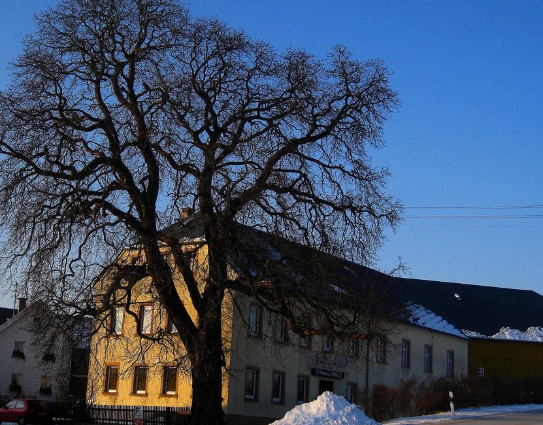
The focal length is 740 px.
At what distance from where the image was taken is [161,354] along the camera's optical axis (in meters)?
33.7

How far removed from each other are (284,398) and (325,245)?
15312 mm

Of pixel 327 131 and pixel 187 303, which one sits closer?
pixel 327 131

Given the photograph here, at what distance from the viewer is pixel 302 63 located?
2943 centimetres

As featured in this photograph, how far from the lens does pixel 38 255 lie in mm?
26049

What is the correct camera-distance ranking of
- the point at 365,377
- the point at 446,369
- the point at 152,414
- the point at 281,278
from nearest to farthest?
the point at 281,278
the point at 152,414
the point at 365,377
the point at 446,369

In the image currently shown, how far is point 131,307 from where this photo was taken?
129ft

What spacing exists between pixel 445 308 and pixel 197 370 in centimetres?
4149

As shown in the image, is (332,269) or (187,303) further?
(187,303)

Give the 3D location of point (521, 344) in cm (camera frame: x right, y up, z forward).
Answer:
(2186, -1159, 6458)

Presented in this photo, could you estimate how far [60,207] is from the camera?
2669 centimetres

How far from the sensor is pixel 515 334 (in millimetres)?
65202

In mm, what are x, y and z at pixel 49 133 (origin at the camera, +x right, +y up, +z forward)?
(-8270, 2931, 27487)

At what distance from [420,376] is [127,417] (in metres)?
24.6

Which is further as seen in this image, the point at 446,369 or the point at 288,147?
the point at 446,369

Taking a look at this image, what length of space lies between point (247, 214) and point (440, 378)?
60.0 feet

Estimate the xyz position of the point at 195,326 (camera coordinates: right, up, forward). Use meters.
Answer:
(-3.11, -4.67, 30.24)

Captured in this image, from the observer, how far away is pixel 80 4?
1120 inches

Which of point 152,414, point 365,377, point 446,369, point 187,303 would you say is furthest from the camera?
point 446,369

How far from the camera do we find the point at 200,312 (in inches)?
1138

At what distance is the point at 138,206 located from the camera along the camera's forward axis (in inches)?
1125

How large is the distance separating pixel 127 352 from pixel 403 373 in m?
22.2

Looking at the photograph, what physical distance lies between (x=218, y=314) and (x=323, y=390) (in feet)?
55.2
